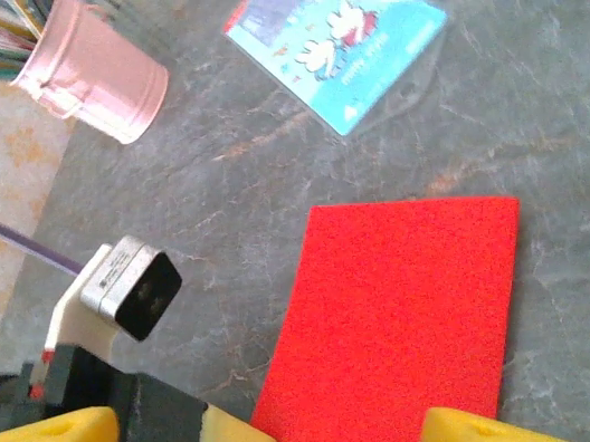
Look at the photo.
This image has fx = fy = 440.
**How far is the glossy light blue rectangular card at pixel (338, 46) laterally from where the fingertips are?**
right: 0.042 m

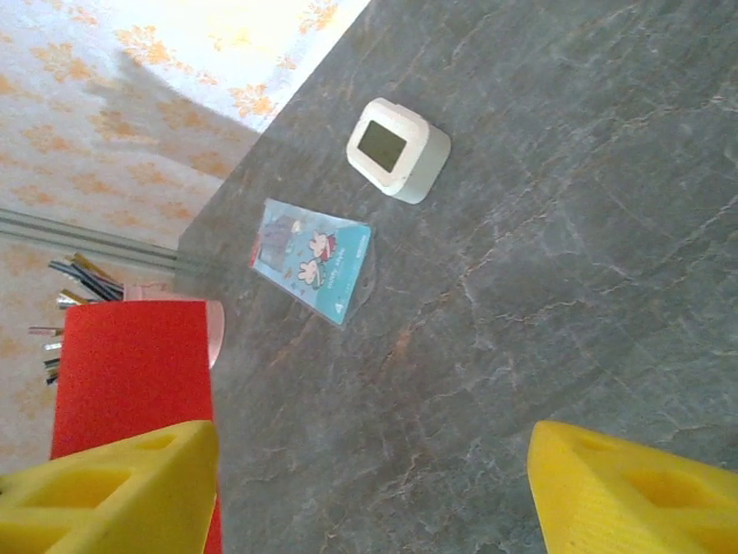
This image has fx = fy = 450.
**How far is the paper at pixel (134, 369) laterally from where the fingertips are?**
left: 0.122 m

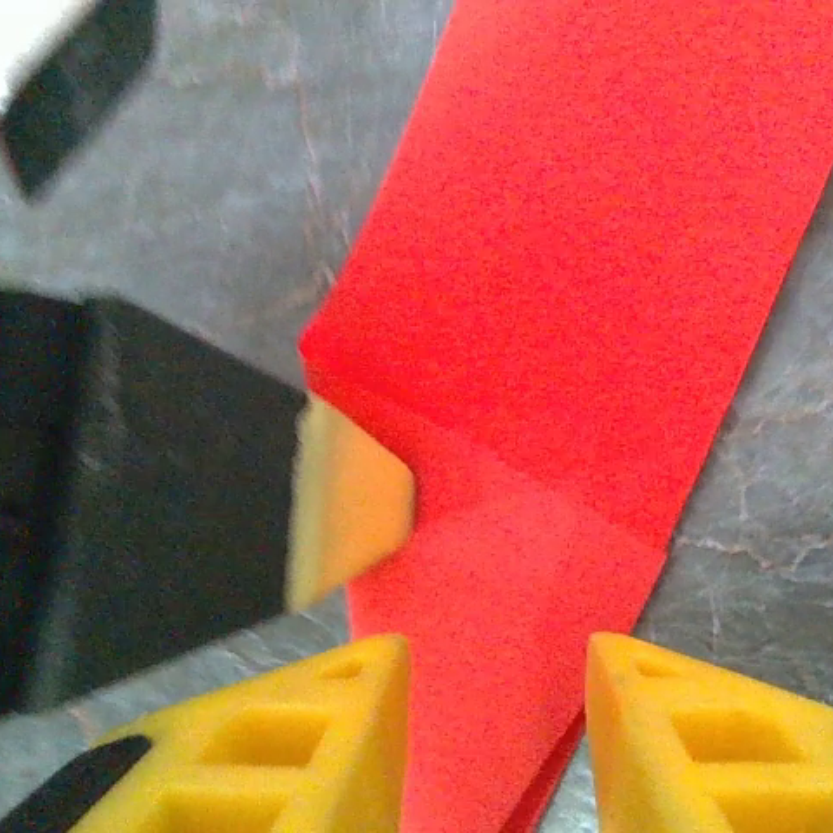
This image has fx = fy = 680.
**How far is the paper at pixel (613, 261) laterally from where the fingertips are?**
right: 0.023 m

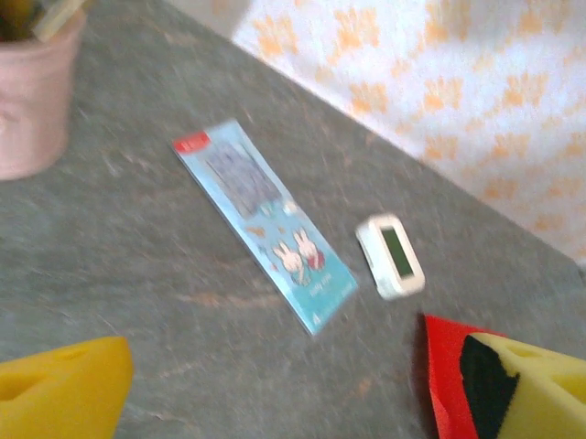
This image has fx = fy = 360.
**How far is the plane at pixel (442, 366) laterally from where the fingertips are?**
right: 0.154 m

